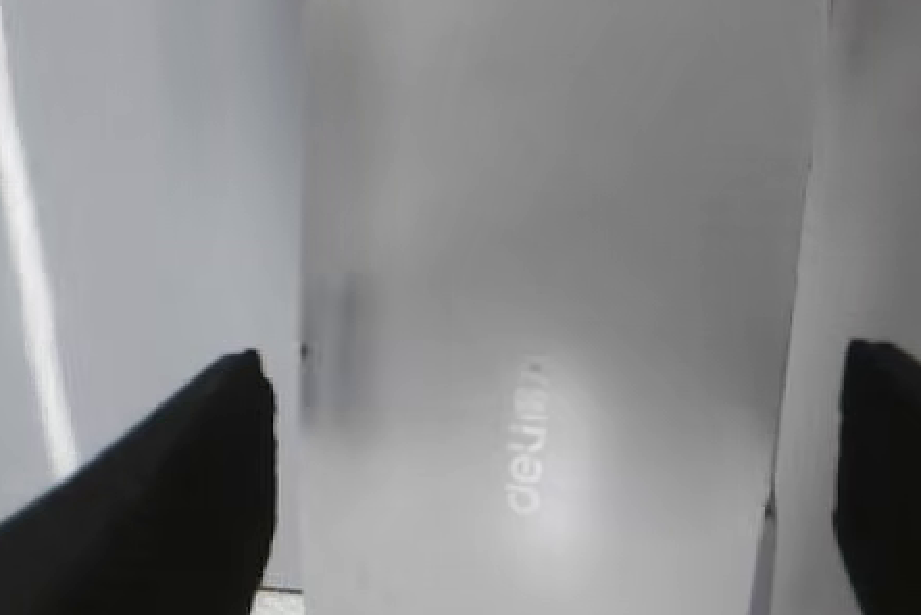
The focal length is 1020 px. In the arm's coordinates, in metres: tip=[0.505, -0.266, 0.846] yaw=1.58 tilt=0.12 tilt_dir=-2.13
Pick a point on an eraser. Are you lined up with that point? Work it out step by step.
Eraser: pixel (557, 305)
Going straight down, the gripper lands at: (561, 348)
Offset right in the image ≈ -0.001 m
Offset up in the image ≈ 0.005 m
Image right, in the arm's axes = (cos(yaw), sin(yaw)) = (cos(1.58), sin(1.58)) = (-0.009, 1.000)
Image up, in the arm's axes = (-sin(yaw), cos(yaw)) = (-1.000, -0.009)
Move = offset right × image right + offset up × image up = -0.001 × (-0.009, 1.000) + 0.005 × (-1.000, -0.009) = (-0.005, -0.001) m
New position = tip + move = (0.505, -0.266) + (-0.005, -0.001) = (0.500, -0.267) m
Distance to move = √((-0.005)² + (-0.001)²) = 0.005 m
Lined up (within 0.02 m)? 0.005 < 0.02, so yes
